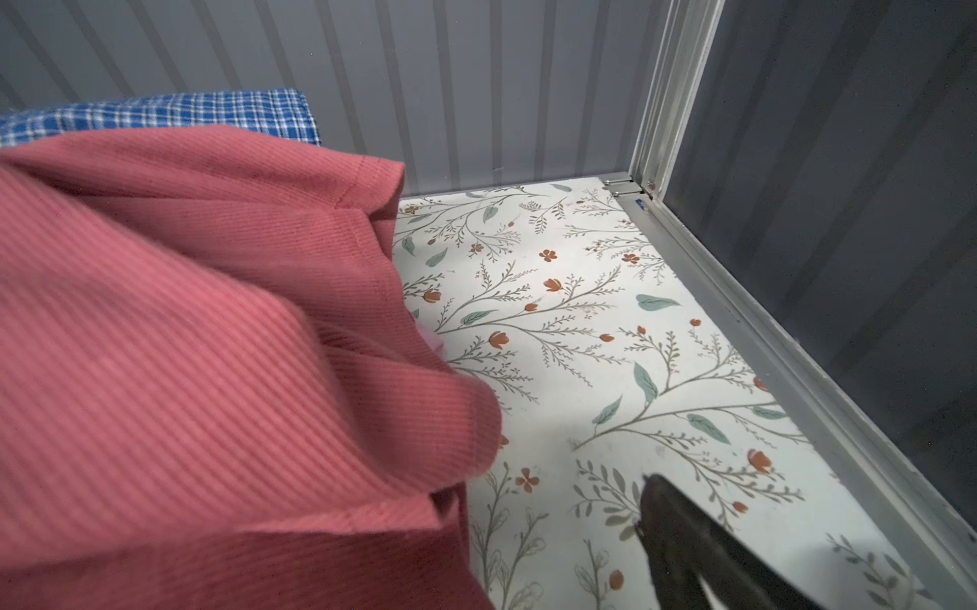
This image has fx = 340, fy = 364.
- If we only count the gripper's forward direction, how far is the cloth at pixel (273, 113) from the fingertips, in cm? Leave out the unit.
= 11.0
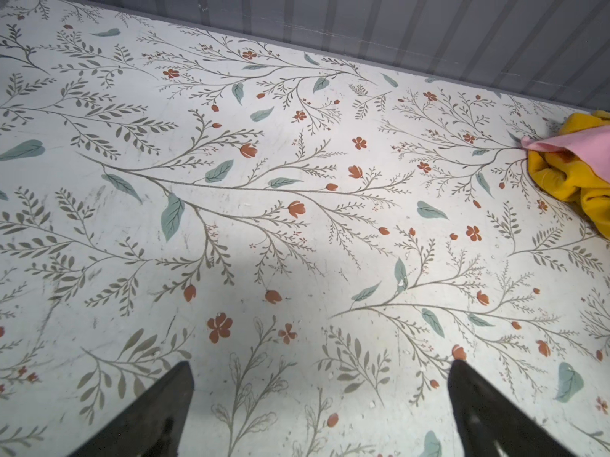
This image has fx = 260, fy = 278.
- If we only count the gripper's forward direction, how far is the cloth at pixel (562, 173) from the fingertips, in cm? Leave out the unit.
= 20.8
